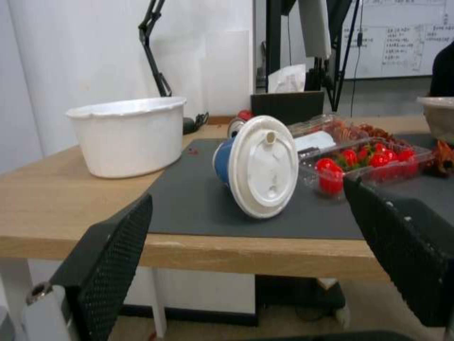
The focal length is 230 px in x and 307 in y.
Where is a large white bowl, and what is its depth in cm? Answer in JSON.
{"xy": [127, 134], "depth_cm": 38.2}
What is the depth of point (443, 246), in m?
0.068
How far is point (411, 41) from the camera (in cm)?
228.9
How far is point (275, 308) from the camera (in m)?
1.194
